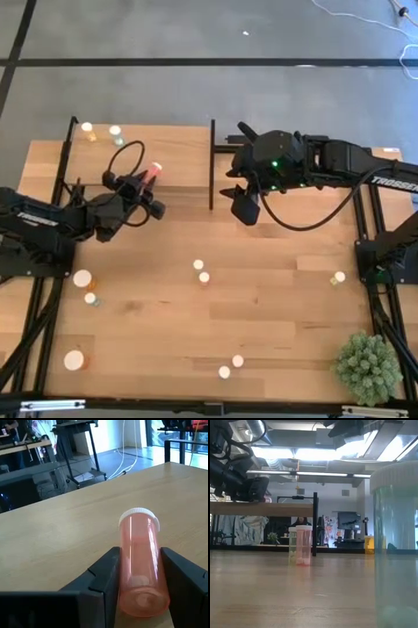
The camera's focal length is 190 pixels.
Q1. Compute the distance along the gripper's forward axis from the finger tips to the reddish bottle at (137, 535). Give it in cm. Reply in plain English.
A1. In the gripper's forward direction, the gap from the tips to the reddish bottle at (137, 535) measures 0.6 centimetres.

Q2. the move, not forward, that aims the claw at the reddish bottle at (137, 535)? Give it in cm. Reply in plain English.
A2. For a straight-on approach to the reddish bottle at (137, 535), shift the end effector 0.1 centimetres left and 1.2 centimetres up.

